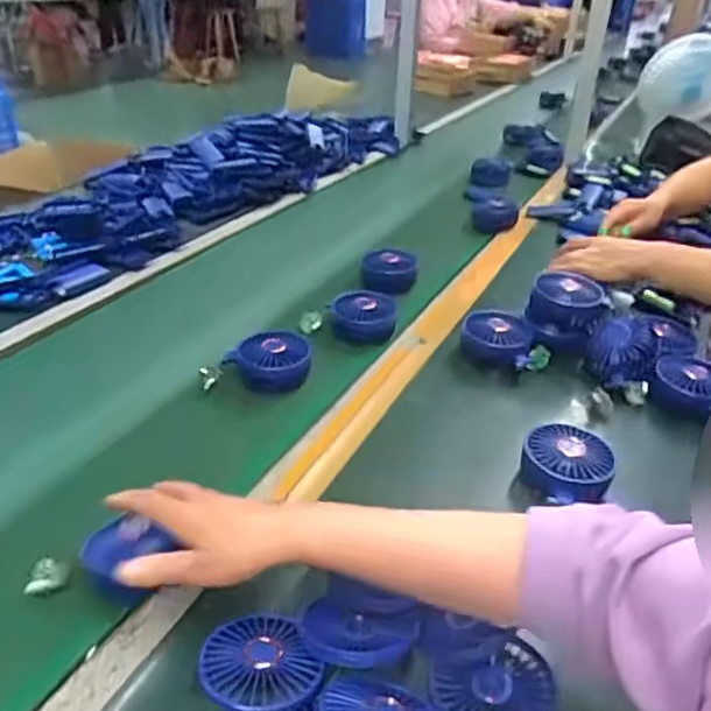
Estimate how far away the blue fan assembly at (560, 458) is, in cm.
65.3
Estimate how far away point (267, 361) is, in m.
0.777
